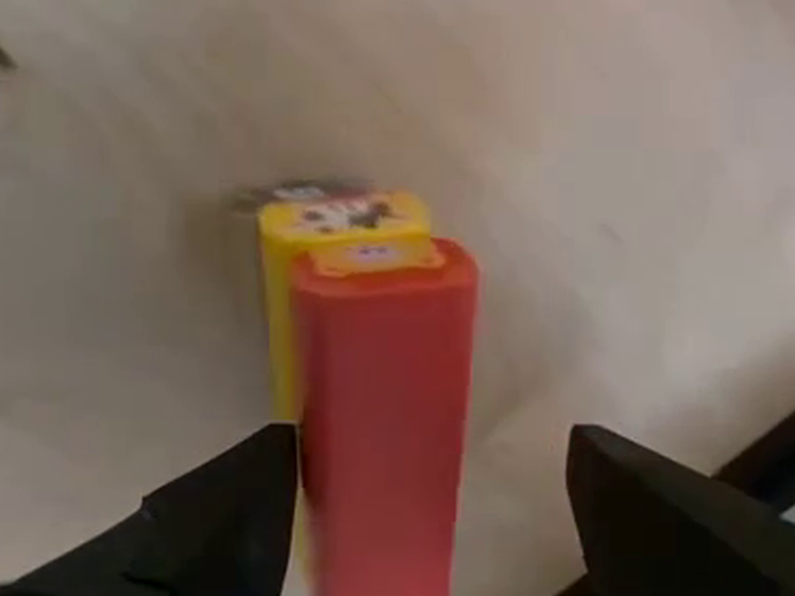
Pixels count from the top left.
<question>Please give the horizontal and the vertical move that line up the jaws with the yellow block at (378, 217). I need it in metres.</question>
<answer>left: 0.010 m, then up: 0.034 m</answer>
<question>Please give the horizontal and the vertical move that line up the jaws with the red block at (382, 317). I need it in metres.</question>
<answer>left: 0.010 m, then up: 0.024 m</answer>
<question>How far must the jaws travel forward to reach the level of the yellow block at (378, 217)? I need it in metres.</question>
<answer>0.012 m</answer>
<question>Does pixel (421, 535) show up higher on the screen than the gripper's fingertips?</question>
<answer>no</answer>
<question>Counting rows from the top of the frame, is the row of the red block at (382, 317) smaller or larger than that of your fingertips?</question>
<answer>smaller</answer>
